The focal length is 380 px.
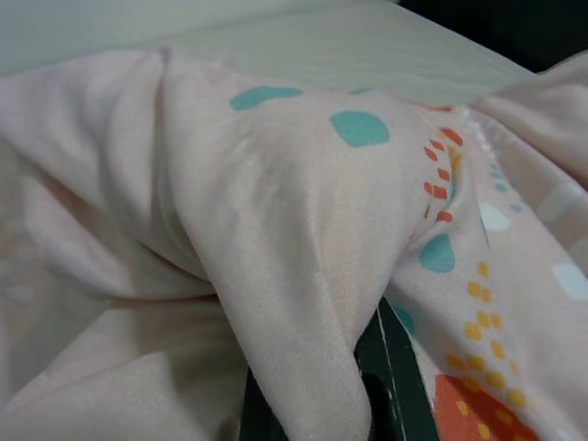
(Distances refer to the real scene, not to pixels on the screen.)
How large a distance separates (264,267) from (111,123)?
2.79 inches

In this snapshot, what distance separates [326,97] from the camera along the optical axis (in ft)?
0.32

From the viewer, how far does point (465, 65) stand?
32.97 inches

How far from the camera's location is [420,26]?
94.4 cm

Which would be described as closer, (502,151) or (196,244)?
(196,244)

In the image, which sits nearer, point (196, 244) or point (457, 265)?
point (196, 244)

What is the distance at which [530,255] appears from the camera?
0.427ft

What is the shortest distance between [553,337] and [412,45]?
35.91 inches

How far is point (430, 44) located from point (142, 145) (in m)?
0.95

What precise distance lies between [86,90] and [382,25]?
0.96 metres

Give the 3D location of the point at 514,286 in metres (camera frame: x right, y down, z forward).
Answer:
(0.070, 0.021, 0.119)

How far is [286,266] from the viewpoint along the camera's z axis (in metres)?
0.07

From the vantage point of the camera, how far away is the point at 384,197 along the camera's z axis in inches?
2.91

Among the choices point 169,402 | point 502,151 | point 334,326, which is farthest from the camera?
point 502,151

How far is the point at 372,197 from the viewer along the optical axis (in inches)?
2.88

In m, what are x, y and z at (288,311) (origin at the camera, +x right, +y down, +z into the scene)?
(-0.002, 0.015, 0.062)

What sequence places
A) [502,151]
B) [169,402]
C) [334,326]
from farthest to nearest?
[502,151]
[169,402]
[334,326]

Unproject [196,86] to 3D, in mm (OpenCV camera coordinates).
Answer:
(-28, -37, 104)

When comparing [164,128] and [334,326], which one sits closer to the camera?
[334,326]

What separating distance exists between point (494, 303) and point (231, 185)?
7.5 cm

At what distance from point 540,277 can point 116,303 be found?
0.14 metres

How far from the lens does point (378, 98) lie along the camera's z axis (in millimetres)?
100

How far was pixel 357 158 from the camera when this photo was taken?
0.08 metres
